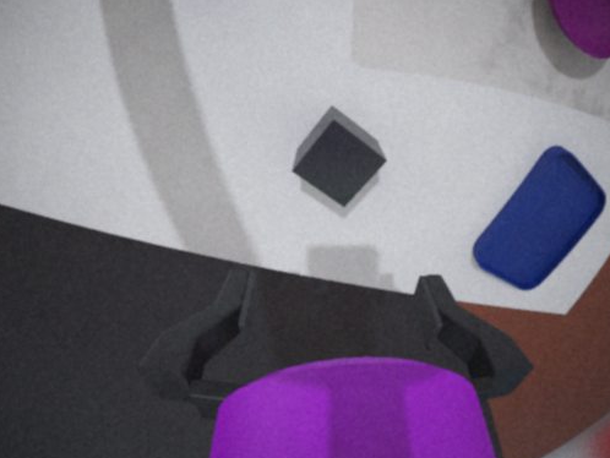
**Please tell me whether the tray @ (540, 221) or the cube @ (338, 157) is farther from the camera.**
tray

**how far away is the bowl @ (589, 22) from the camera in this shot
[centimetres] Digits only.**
14.1

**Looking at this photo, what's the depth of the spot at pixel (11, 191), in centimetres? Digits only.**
25.7

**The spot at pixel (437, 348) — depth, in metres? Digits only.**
0.513

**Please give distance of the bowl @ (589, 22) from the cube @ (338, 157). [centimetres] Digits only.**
23.1

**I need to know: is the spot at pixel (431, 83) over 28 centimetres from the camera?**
No

